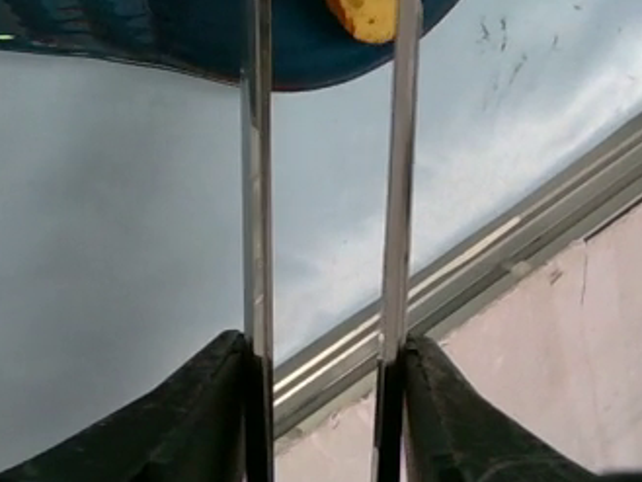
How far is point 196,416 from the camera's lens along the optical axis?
0.101 metres

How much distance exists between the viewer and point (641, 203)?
15.01 inches

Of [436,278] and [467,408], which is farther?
[436,278]

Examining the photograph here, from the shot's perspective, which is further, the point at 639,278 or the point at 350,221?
the point at 639,278

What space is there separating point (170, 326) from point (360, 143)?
93 millimetres

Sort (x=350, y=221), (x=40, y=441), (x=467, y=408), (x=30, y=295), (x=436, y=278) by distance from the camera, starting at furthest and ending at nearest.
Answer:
1. (x=436, y=278)
2. (x=350, y=221)
3. (x=40, y=441)
4. (x=30, y=295)
5. (x=467, y=408)

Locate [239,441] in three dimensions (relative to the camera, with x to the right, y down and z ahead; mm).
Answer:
(-14, 35, 134)

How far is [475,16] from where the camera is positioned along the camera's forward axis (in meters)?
0.281

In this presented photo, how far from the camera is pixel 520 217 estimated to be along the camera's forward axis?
1.127 feet

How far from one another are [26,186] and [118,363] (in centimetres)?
7.0

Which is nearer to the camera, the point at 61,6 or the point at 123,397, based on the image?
the point at 61,6

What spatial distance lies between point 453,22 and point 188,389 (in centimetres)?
20.5

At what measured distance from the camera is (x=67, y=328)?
247 millimetres

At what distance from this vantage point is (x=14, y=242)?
22.9 cm

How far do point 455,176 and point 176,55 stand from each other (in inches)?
5.48

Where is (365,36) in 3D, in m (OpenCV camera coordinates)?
(0.013, -0.059, 0.223)

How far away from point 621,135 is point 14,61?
267 millimetres

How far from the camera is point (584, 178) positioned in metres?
0.357

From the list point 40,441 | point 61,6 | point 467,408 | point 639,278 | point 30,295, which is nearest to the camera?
point 467,408

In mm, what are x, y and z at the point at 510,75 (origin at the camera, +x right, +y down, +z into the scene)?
(74, -65, 300)

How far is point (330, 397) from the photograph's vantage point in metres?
0.325

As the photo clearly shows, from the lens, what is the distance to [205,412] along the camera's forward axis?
0.105 meters
